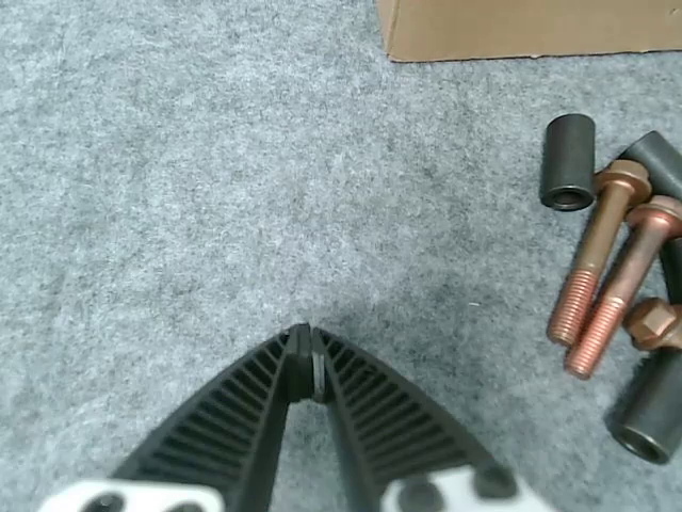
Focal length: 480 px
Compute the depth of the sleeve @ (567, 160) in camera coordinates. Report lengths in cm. around 18.1 cm
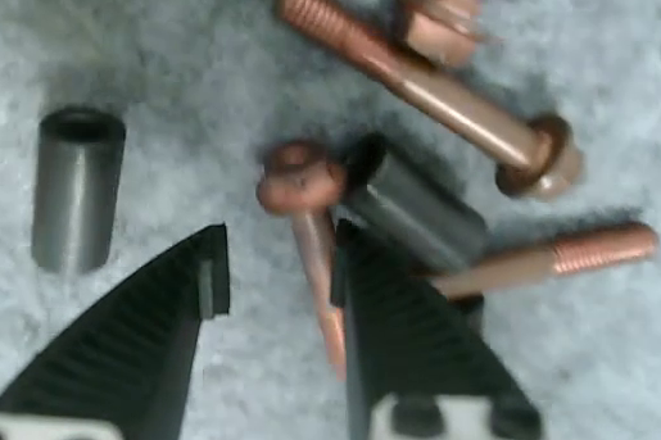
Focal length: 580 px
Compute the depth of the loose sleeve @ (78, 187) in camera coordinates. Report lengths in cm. around 12.2 cm
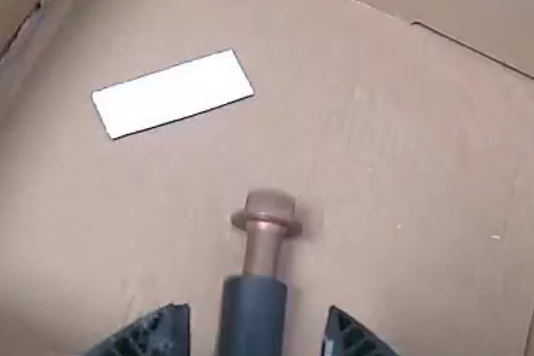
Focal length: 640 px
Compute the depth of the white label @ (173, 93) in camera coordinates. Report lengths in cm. around 20.9 cm
